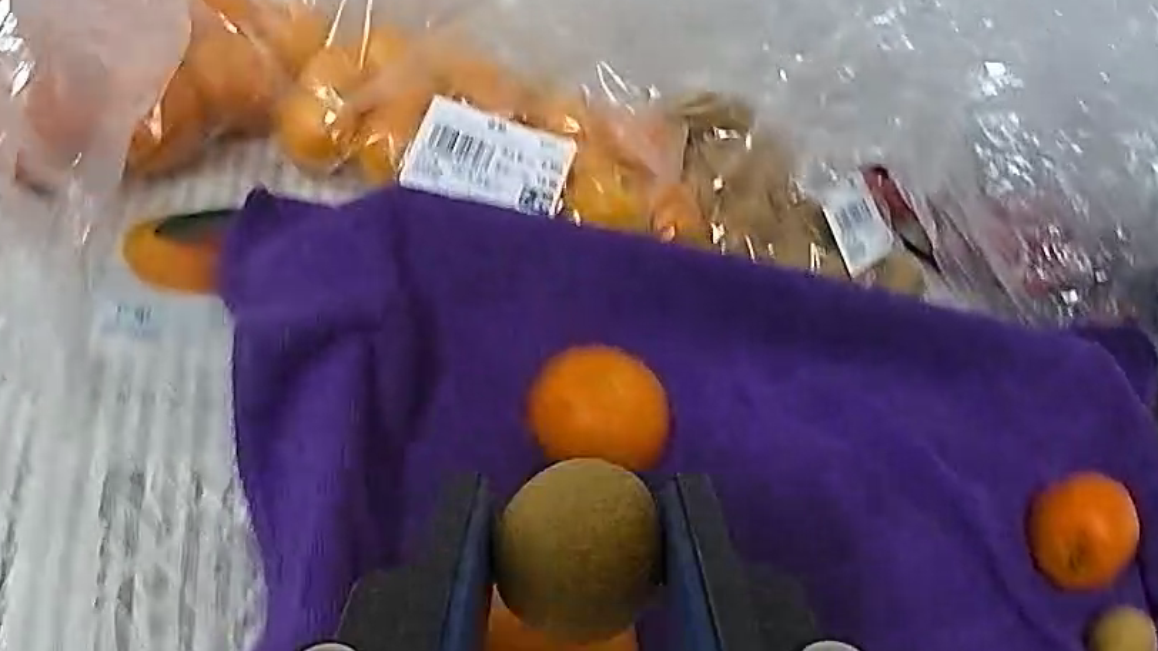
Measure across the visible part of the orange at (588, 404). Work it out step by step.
Physical size ~ 4.0 cm
Edges: (529, 397), (669, 414)
Size in the image = sqrt((669 - 529)**2 + (414 - 397)**2) = 141 px
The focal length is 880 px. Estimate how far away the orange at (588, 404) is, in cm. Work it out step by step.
Depth = focal length * physical size / size in the image = 880 * 4.0 / 141 = 25.0 cm
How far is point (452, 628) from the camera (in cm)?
8.7
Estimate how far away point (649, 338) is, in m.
0.30
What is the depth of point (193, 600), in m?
0.19
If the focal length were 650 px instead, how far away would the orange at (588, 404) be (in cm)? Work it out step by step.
Depth = focal length * physical size / size in the image = 650 * 4.0 / 141 = 18.4 cm
